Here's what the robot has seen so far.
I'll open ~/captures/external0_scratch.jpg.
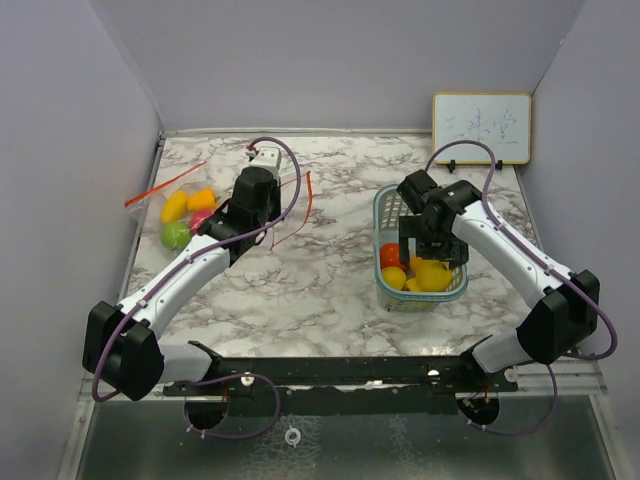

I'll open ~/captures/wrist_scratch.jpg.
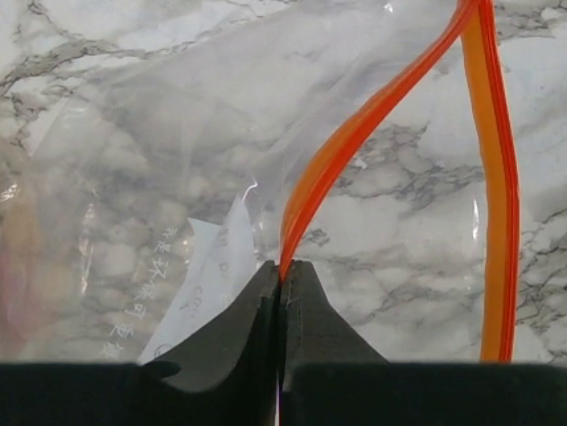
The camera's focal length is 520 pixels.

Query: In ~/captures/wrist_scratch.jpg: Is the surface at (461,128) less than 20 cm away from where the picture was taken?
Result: No.
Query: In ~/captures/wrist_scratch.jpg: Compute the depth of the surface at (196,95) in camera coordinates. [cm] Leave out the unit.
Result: 36.2
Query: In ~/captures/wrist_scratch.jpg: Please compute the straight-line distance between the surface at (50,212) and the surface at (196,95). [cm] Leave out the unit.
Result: 12.3
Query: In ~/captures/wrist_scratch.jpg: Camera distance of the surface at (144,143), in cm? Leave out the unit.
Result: 35.5
